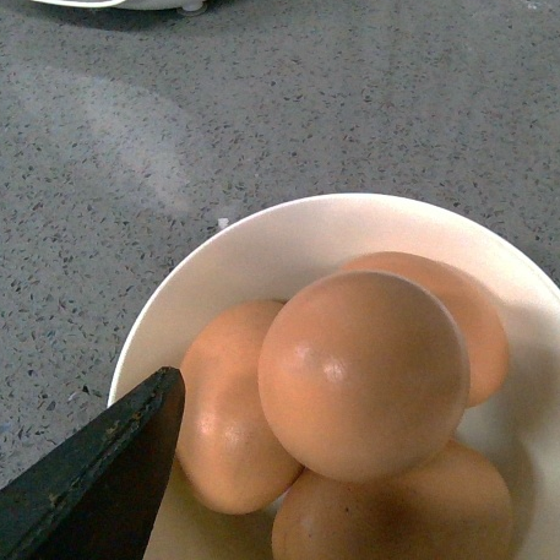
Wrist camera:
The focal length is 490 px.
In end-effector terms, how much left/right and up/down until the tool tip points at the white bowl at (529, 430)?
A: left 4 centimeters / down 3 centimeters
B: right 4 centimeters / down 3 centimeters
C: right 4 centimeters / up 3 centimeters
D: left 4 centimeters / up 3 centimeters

B

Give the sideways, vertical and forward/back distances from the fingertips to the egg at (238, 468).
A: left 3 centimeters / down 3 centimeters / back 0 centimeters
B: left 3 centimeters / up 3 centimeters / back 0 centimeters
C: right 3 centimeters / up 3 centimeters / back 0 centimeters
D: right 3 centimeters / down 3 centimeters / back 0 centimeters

A

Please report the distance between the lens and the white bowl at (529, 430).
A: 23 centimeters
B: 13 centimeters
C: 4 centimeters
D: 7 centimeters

B

